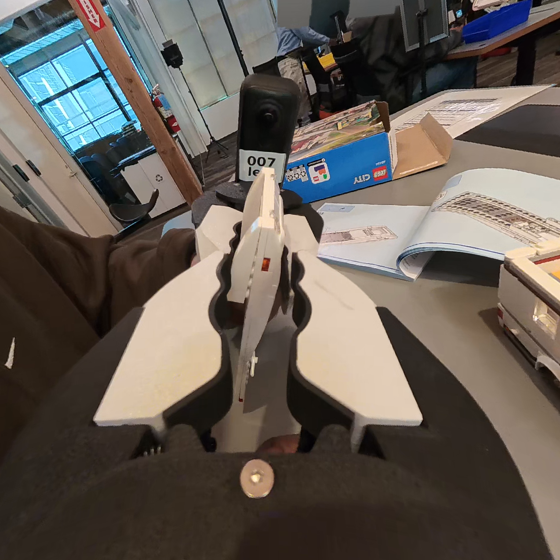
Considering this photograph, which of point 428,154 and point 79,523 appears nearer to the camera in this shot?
point 79,523

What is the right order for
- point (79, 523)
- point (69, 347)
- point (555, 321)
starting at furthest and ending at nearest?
1. point (69, 347)
2. point (555, 321)
3. point (79, 523)

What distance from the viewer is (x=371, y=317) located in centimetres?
9.2

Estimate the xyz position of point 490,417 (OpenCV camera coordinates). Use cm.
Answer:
(12.7, 8.3, 19.1)

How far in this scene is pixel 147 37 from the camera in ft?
15.453

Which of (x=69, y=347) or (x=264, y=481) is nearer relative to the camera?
(x=264, y=481)

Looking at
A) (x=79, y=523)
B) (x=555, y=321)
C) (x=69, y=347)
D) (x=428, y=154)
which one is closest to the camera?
(x=79, y=523)

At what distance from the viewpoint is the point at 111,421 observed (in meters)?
0.061

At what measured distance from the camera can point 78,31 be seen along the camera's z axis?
377.8 centimetres

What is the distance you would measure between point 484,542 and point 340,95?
12.278ft

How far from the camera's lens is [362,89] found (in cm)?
215.5

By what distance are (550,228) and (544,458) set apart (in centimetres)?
17.6

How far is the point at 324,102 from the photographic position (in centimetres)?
339.4

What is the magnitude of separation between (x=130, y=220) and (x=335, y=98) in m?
3.267

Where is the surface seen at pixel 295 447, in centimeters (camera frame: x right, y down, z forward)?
(1.0, 11.9, 21.4)

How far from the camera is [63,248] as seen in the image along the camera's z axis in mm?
323

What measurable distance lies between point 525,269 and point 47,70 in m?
5.755

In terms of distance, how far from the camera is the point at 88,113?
4.219m

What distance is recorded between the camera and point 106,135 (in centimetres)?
421.4

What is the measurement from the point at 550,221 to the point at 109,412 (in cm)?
33.1

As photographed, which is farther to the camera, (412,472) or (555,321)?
(555,321)

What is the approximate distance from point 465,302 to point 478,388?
7.9 centimetres

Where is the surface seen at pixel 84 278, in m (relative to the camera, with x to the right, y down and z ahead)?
(-0.234, -0.002, 0.338)
